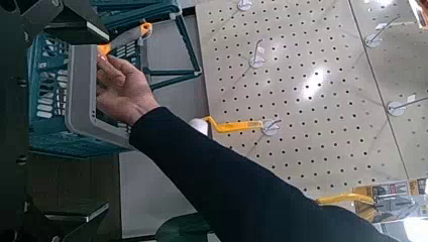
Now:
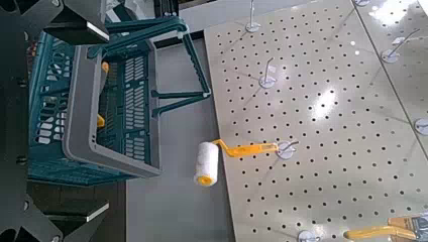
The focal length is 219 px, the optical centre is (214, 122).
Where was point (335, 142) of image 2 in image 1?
[316, 121]
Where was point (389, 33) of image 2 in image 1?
[374, 18]
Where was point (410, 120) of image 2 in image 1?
[383, 102]
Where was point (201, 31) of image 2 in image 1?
[193, 7]
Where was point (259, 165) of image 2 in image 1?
[245, 141]
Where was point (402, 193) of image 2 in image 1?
[369, 167]
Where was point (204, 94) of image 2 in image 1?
[195, 72]
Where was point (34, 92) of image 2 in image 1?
[32, 67]
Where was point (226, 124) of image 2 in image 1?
[216, 102]
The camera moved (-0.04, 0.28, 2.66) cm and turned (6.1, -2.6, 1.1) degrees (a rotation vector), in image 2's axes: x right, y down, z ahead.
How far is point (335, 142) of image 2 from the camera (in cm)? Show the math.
Match in image 1: (316, 121)
Lens distortion: small
With the camera's turn undone = (316, 121) rotated by (-6.1, 2.6, -1.1) degrees = (329, 143)
Disparity in x = 329 − 335 = -6 px, too small to triangulate
Estimated depth ≈ 46.1 cm
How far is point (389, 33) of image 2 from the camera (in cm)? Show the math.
Match in image 1: (374, 18)
Lens distortion: small
With the camera's turn undone = (374, 18) rotated by (-6.1, 2.6, -1.1) degrees = (380, 39)
Disparity in x = 380 − 389 = -9 px, too small to triangulate
Estimated depth ≈ 51.7 cm
